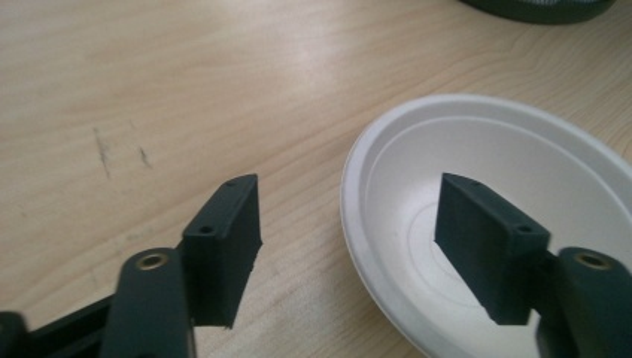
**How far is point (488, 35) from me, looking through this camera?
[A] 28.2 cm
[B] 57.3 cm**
[A] 28.2 cm

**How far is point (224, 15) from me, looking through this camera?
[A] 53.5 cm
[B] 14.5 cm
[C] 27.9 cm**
[C] 27.9 cm

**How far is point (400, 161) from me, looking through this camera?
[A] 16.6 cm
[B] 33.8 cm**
[A] 16.6 cm

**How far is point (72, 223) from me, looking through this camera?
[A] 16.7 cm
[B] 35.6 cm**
[A] 16.7 cm

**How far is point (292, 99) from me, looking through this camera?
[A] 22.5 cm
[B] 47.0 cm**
[A] 22.5 cm

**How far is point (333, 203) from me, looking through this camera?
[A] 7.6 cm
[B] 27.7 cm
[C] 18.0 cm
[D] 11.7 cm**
[C] 18.0 cm

